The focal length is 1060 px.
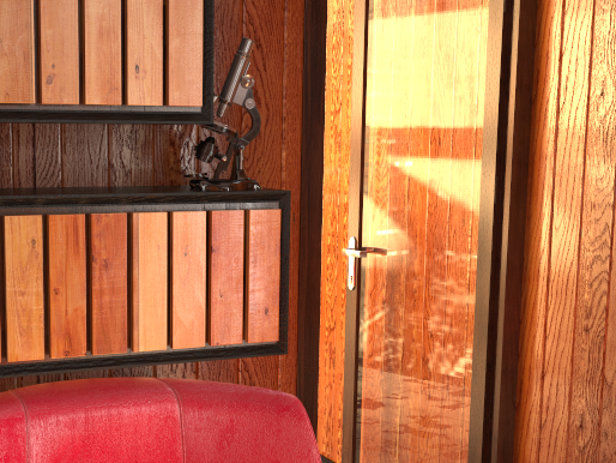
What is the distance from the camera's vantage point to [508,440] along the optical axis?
3.26 metres

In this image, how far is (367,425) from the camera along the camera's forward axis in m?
3.73

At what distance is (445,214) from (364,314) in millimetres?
517

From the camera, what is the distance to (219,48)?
8.88 feet

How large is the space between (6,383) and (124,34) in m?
0.89

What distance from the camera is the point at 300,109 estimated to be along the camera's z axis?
2830 mm

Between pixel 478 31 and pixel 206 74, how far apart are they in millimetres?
1182

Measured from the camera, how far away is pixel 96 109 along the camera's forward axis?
2.27 meters

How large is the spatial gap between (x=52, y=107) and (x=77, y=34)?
16 cm

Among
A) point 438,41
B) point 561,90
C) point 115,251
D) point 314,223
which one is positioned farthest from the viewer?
point 438,41

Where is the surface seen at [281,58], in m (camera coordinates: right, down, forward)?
(-0.07, -0.45, 2.79)

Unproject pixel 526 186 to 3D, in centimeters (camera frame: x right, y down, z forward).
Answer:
(63, -13, 320)

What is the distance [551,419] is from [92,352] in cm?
147

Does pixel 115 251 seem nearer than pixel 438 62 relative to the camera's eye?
Yes

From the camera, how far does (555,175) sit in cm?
310

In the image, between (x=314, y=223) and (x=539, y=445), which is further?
(x=539, y=445)

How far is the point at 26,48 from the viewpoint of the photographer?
216 centimetres

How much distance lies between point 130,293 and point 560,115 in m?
1.40

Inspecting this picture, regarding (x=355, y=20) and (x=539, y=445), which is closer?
(x=539, y=445)

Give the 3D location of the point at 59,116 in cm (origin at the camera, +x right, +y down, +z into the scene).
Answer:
(-52, -24, 222)

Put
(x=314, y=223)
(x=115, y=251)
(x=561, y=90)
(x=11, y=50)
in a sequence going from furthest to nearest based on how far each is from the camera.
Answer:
(x=561, y=90) → (x=314, y=223) → (x=115, y=251) → (x=11, y=50)

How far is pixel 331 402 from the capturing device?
4.25 m

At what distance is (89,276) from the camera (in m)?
2.29
